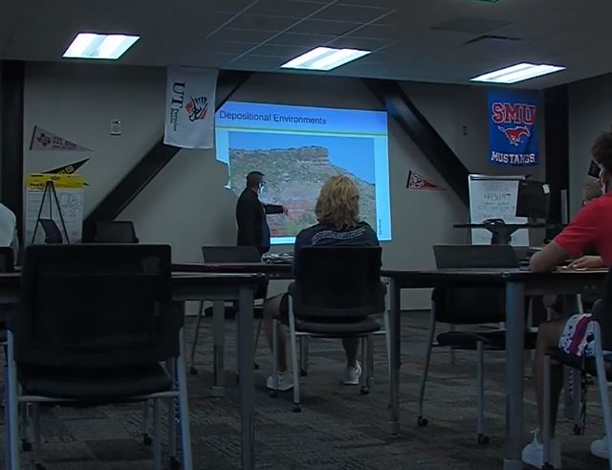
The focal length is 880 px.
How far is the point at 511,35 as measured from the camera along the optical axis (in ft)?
27.0

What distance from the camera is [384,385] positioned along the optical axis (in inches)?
194

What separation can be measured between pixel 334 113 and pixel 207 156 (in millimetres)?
1653

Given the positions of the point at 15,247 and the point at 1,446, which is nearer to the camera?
the point at 1,446

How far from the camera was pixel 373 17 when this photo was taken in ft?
24.3

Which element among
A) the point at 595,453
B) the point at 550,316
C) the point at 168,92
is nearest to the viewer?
the point at 595,453

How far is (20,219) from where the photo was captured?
29.8 ft

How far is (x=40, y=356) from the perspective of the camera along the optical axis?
224 centimetres

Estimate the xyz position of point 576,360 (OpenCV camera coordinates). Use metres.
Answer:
(0.84, 0.39, 2.73)

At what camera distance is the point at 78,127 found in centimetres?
944

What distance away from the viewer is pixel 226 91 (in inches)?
382

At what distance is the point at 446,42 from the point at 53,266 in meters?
6.78

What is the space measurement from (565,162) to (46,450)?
9.33 m

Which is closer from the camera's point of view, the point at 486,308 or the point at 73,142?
the point at 486,308

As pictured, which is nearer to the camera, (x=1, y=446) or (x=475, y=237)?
(x=1, y=446)

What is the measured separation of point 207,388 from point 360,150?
6200 millimetres

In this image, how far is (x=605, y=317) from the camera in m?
2.46

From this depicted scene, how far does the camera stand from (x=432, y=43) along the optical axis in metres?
8.45

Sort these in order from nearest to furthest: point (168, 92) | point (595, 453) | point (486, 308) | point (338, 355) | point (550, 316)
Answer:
1. point (595, 453)
2. point (486, 308)
3. point (550, 316)
4. point (338, 355)
5. point (168, 92)

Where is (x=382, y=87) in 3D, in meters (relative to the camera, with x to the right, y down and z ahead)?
(0.91, -1.77, 10.55)

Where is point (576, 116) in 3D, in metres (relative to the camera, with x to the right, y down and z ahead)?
(3.52, -1.54, 11.43)

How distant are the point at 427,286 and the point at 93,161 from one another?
6669 mm

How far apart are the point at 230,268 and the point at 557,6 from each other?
4436 millimetres
